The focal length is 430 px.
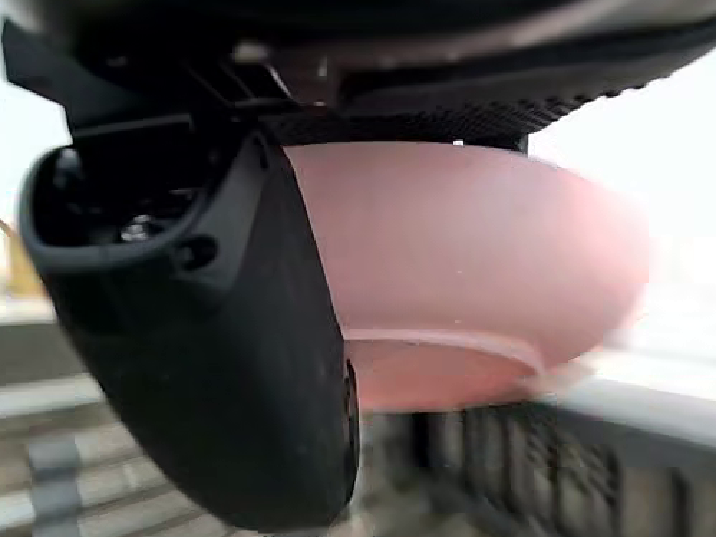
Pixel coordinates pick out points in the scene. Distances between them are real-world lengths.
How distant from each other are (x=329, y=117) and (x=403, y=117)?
1.5 centimetres

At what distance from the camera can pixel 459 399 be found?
0.516 ft

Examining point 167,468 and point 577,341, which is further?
point 577,341

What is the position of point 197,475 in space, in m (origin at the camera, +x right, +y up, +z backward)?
(-0.023, -0.030, -0.064)

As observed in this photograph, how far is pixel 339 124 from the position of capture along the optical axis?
76 millimetres

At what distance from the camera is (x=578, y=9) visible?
41mm

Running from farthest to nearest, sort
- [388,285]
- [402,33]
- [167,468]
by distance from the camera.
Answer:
[388,285], [167,468], [402,33]

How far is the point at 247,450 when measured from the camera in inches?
2.43

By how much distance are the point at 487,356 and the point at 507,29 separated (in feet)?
0.30

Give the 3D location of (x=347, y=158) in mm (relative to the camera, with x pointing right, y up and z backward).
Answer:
(-2, 21, -85)

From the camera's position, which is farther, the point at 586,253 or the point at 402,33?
the point at 586,253

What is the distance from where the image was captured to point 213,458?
62mm

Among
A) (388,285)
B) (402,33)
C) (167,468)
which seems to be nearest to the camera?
(402,33)

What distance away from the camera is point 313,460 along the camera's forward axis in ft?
0.22

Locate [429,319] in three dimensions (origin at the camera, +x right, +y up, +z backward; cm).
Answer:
(1.4, -1.0, -8.6)

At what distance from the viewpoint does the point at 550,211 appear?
0.09 m

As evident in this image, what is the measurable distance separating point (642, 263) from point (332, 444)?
8.1 centimetres

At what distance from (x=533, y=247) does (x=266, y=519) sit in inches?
2.73

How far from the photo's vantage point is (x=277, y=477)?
6.6 cm

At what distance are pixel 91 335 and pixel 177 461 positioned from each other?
23 millimetres

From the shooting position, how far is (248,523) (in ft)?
0.24

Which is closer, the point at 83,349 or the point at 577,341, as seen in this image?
the point at 83,349
